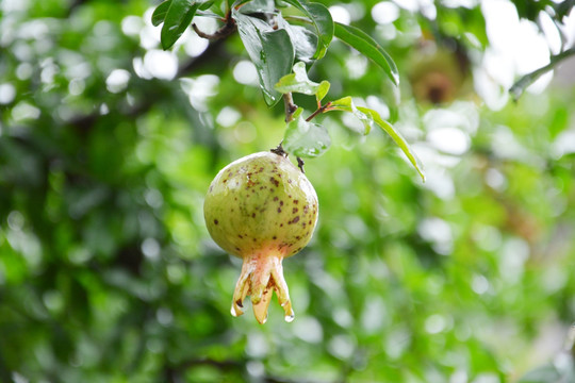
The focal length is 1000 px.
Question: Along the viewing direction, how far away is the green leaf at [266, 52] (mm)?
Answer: 494 mm.

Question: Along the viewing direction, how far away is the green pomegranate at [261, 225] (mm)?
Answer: 499 mm.

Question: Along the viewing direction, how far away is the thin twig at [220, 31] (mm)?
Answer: 528 mm.

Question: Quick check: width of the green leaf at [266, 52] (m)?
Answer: 0.021 m wide.

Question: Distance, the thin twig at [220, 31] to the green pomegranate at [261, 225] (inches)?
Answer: roughly 4.3 in

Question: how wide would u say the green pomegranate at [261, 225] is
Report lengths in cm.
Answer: Roughly 5.4 cm.

